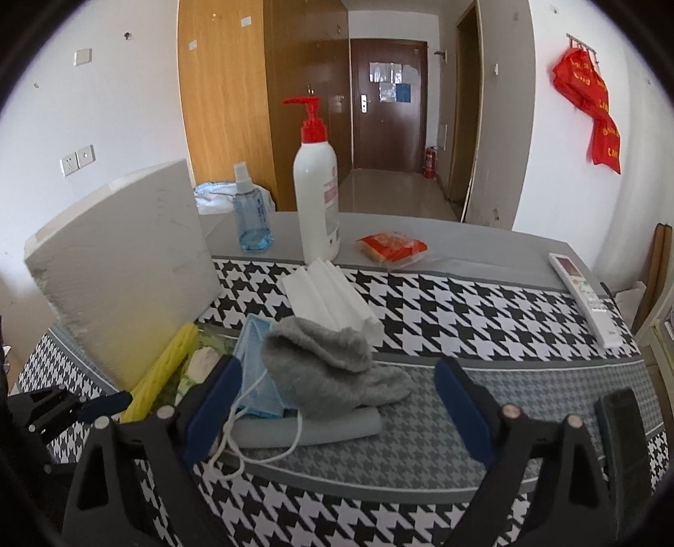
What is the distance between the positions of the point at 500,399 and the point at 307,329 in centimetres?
16.5

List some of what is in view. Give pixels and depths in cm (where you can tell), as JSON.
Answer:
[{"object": "grey foam strip", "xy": [312, 431], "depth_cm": 15.5}, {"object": "styrofoam block", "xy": [122, 278], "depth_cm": 15.5}, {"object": "red snack packet", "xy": [392, 246], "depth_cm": 30.5}, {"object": "grey sock", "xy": [329, 362], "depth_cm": 15.3}, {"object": "white pump bottle", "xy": [317, 189], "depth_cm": 25.3}, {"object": "mask", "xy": [254, 375]}]

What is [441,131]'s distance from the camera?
260.7 cm

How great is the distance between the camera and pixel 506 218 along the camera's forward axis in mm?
1118

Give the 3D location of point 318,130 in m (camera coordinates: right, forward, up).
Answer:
(-0.020, 0.230, 0.160)

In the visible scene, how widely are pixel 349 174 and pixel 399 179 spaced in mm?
683

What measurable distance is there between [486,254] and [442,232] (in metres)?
0.080

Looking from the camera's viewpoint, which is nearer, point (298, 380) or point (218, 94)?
point (298, 380)

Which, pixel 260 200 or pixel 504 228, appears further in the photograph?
pixel 504 228

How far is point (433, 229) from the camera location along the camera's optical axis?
0.386 meters

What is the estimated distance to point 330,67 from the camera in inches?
71.03

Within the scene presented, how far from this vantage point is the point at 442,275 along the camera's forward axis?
293 millimetres

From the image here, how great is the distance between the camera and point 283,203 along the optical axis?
4.763ft

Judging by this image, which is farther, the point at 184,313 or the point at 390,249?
the point at 390,249

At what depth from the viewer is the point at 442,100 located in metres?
2.356

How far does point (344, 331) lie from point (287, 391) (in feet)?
0.168

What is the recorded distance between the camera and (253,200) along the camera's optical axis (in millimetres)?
310

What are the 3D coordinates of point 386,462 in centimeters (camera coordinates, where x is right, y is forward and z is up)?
(3.2, 14.1, -11.7)
